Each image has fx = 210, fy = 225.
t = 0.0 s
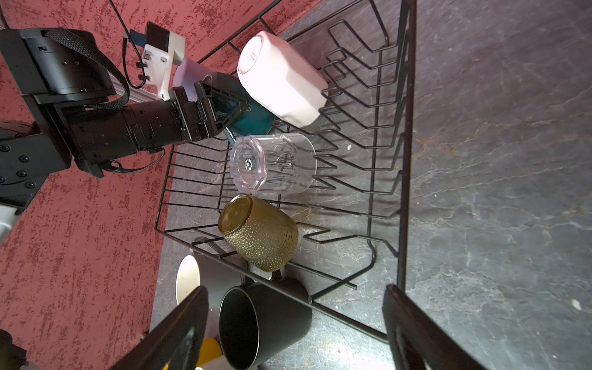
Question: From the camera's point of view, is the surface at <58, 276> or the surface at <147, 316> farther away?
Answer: surface at <147, 316>

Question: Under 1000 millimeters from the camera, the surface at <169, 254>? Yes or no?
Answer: Yes

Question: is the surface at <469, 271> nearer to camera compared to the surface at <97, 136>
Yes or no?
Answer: Yes

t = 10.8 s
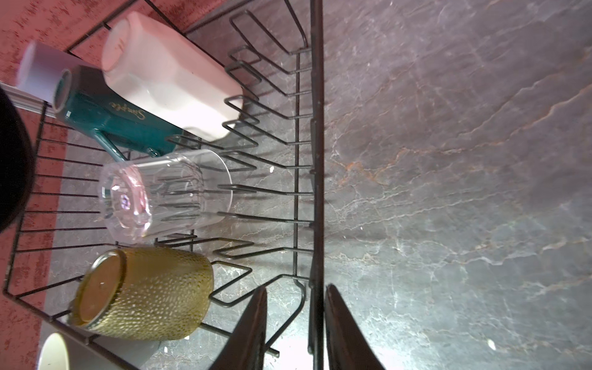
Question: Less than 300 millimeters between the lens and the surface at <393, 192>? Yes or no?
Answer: Yes

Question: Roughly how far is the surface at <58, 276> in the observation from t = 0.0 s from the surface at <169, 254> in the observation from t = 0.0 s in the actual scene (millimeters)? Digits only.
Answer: 261

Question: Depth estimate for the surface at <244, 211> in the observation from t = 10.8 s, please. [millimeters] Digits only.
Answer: 265

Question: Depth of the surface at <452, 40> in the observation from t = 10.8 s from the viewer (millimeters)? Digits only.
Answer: 186

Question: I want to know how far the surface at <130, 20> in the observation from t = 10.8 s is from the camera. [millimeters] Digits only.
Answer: 168

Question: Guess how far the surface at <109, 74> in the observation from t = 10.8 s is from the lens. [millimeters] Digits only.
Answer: 173

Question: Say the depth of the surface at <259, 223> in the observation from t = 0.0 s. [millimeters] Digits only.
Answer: 221

